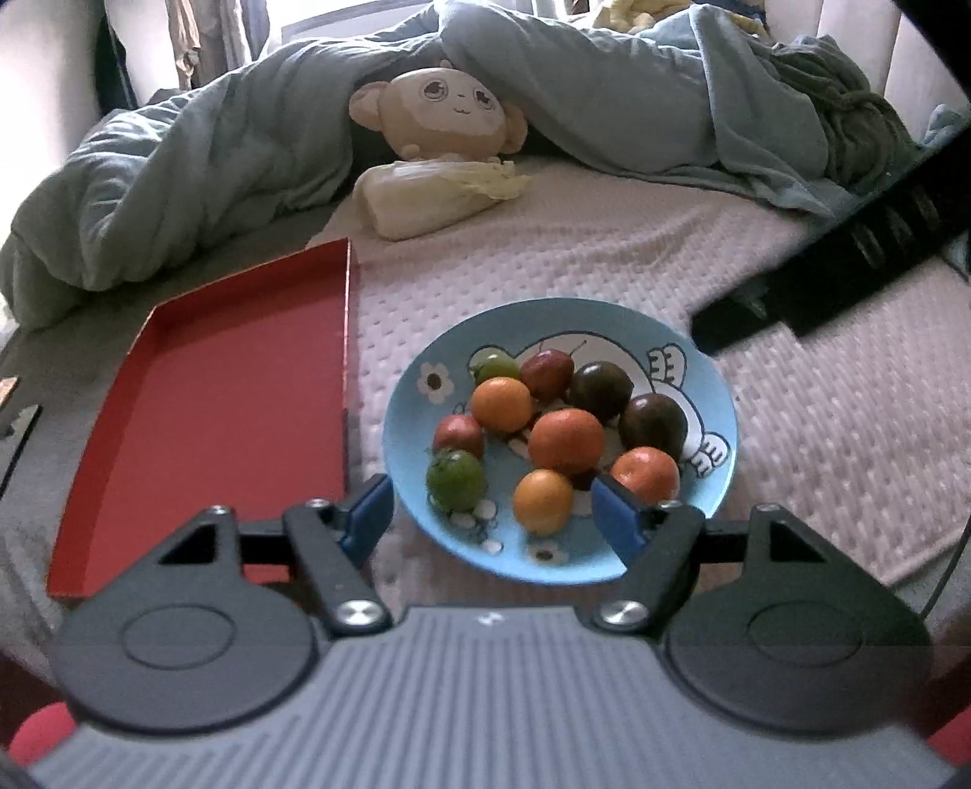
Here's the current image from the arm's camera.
**For the dark fruit @ 652,420 and the red tray, whose distance to the camera is larger?**
the red tray

**Tell me the width of the orange fruit @ 500,403 in the real world. I need it in millimeters.**
37 mm

